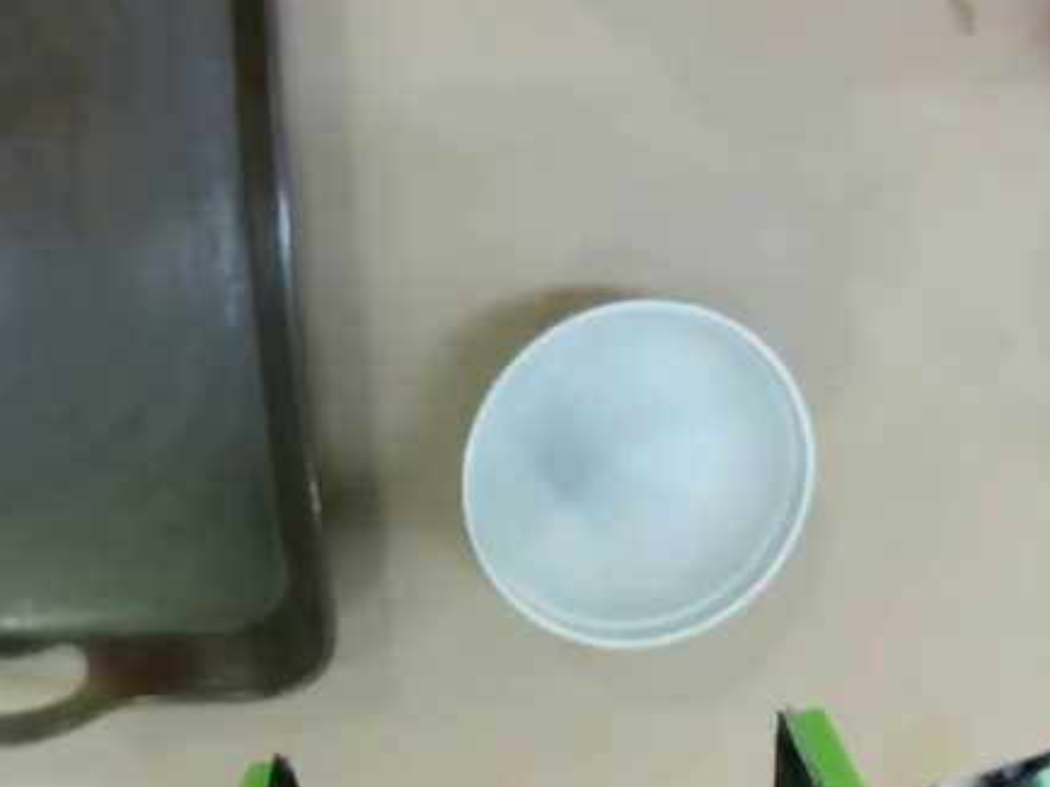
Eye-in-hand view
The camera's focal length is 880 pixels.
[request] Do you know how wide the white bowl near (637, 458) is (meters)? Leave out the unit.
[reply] 0.120
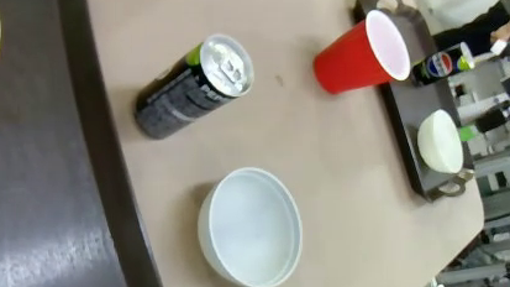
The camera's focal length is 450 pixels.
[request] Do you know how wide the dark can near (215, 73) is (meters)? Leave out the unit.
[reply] 0.049
